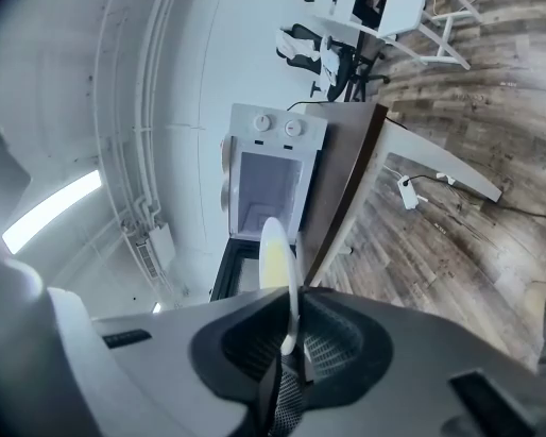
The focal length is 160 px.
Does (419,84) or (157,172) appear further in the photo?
(157,172)

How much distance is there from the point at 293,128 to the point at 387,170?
3.614 feet

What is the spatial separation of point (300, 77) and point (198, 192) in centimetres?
246.1

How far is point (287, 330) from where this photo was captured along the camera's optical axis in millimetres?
104

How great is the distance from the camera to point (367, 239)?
124.7 cm

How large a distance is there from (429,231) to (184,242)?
13.128 feet

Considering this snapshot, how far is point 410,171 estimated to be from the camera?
0.792 meters

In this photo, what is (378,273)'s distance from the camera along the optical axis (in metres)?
1.037

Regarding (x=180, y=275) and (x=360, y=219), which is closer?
(x=360, y=219)

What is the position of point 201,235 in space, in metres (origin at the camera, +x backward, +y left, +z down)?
(-3.289, 1.507, 0.366)

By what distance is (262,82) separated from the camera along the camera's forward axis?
1771mm

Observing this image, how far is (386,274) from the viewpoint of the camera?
957mm

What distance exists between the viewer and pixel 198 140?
2250mm

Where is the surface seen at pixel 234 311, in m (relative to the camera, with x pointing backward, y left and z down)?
(-0.071, 0.019, 0.043)

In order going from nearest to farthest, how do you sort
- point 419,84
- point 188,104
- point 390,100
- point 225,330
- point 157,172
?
point 225,330 → point 419,84 → point 390,100 → point 188,104 → point 157,172

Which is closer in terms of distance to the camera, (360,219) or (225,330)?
(225,330)

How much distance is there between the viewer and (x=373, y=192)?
120.0cm

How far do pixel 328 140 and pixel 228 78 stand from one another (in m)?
2.343

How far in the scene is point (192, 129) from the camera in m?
2.149

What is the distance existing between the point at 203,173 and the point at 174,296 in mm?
3331

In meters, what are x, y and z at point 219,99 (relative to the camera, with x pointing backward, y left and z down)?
(-1.914, 0.812, -1.666)

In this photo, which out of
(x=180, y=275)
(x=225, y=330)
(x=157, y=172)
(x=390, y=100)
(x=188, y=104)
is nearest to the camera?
(x=225, y=330)

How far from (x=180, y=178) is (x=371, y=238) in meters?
2.951
